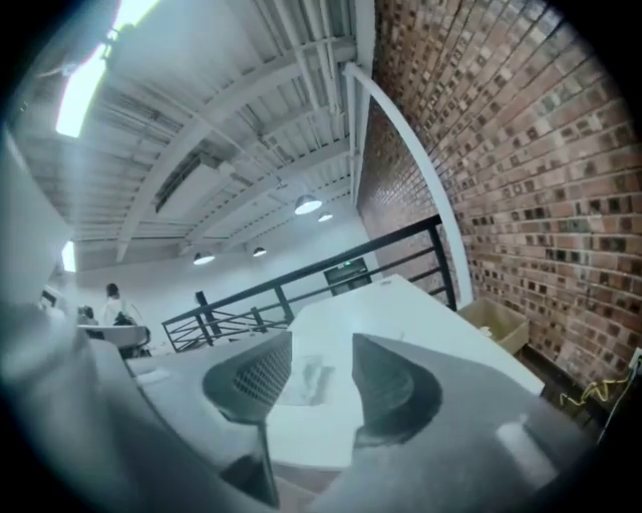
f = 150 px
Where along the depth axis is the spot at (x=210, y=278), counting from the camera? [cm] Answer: 464.3 centimetres
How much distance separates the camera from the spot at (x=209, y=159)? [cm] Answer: 160.1 centimetres
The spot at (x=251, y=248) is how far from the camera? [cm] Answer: 588.8 centimetres
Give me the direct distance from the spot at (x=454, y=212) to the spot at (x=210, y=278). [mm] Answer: 6284 millimetres
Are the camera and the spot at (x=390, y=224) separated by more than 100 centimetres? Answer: yes
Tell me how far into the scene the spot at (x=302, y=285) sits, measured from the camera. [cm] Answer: 608.9 centimetres
